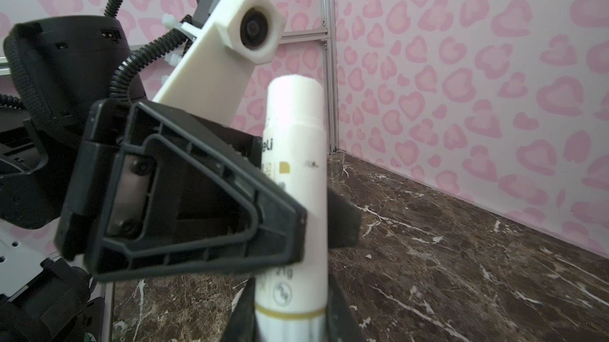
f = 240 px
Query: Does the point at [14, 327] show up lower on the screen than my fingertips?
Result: Yes.
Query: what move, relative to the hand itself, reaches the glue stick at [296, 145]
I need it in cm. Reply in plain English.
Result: The TCP reaches the glue stick at [296, 145] after a tool-frame translation of 0.4 cm right, 4.9 cm up and 0.9 cm forward.
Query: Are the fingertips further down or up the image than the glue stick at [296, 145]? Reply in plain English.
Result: The fingertips are further down in the image.
